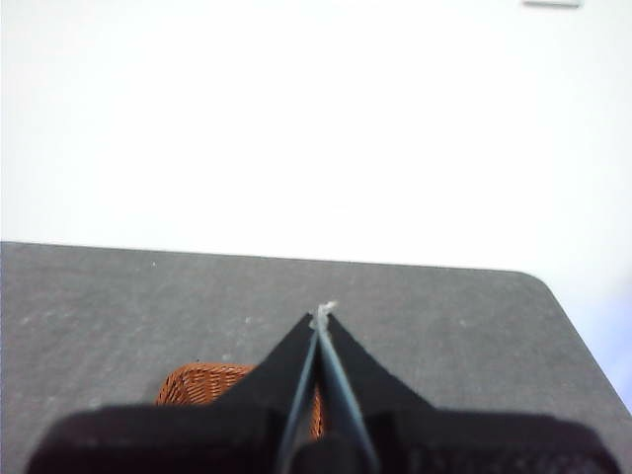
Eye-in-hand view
**Depth of the surface at [481, 326] from the viewer?
A. 46 cm
B. 72 cm**
B

**need distance the surface at [427, 309] to the surface at [569, 369]
A. 11 cm
B. 22 cm**
B

**Need depth of the surface at [427, 309] from the camera.
A. 75 cm
B. 51 cm**
A

**Compare the depth of the surface at [569, 369] and the surface at [210, 135]; which is closer to the camera?
A. the surface at [569, 369]
B. the surface at [210, 135]**
A

**Could you estimate how far the surface at [135, 248] is from the camera?
A. 58 cm
B. 134 cm
C. 88 cm**
C

**For this image, determine the depth of the surface at [69, 141].
A. 155 cm
B. 306 cm
C. 78 cm**
C

